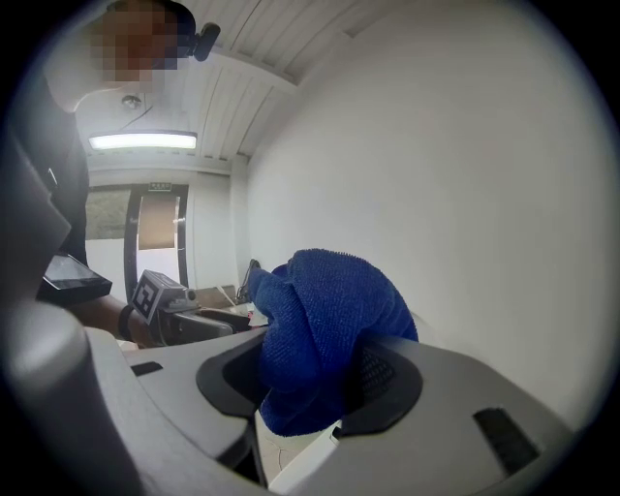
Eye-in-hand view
Depth to the cloth at 325,334, please.

around 73 mm

How far away does the spot at 239,241 sit from the point where this was shot?

around 1581 mm

Determine whether the spot at 190,335 is positioned at a distance of less than 300 mm from the camera. Return a boolean.

true

depth from camera for the spot at 413,130

around 403 mm

How far is the spot at 368,129 from where the picture was taken?

around 546 mm

